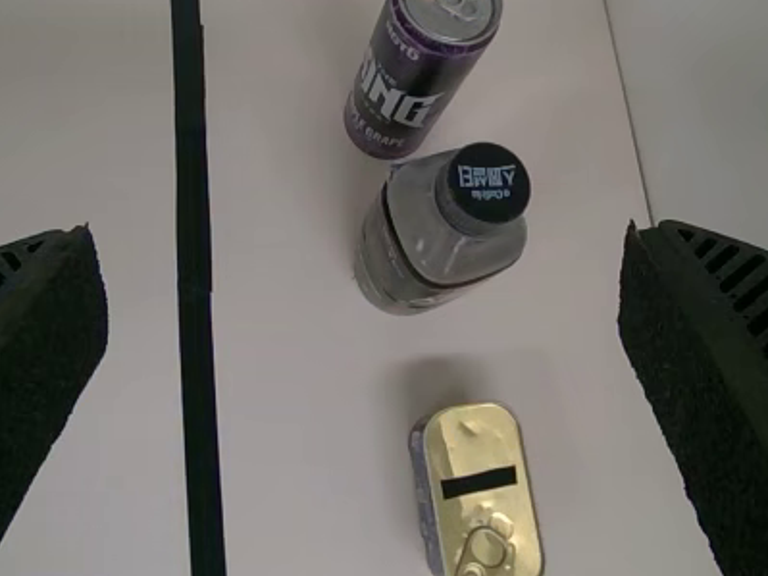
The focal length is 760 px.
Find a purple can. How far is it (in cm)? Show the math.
Position in the image: (439, 20)
Edge pixels: (376, 26), (460, 84)
Size in pixels = √((460 − 376)² + (84 − 26)²) = 102 px
Physical size ≈ 5.3 cm
Depth = focal length × physical size ÷ size in pixels = 760 × 5.3 ÷ 102 = 39.5 cm
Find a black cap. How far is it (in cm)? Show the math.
Position in the image: (486, 178)
Edge pixels: (445, 183), (530, 183)
Size in pixels = 530 − 445 = 85 px
Physical size ≈ 3.9 cm
Depth = focal length × physical size ÷ size in pixels = 760 × 3.9 ÷ 85 = 34.9 cm
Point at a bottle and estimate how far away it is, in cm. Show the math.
Position in the image: (443, 228)
Edge pixels: (423, 159), (460, 293)
Size in pixels = √((460 − 423)² + (293 − 159)²) = 139 px
Physical size ≈ 6.7 cm
Depth = focal length × physical size ÷ size in pixels = 760 × 6.7 ÷ 139 = 36.6 cm
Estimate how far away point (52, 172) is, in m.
0.444
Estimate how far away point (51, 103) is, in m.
0.457
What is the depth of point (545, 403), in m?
0.476
